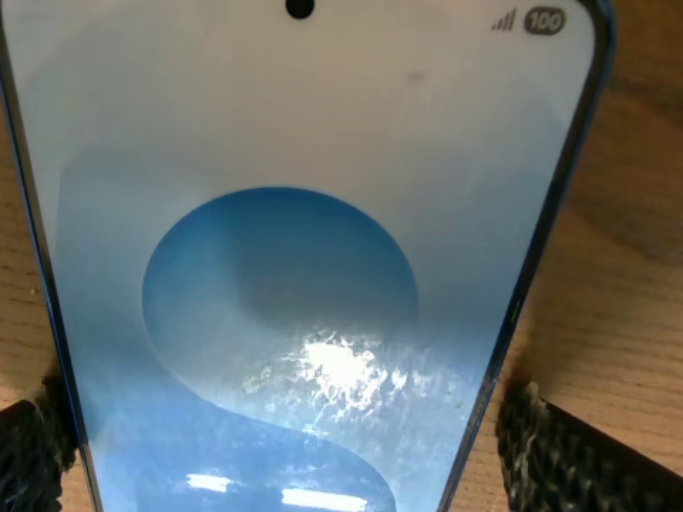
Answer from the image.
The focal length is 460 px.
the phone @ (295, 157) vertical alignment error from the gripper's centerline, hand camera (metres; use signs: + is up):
+0.056
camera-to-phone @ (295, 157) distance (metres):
0.064
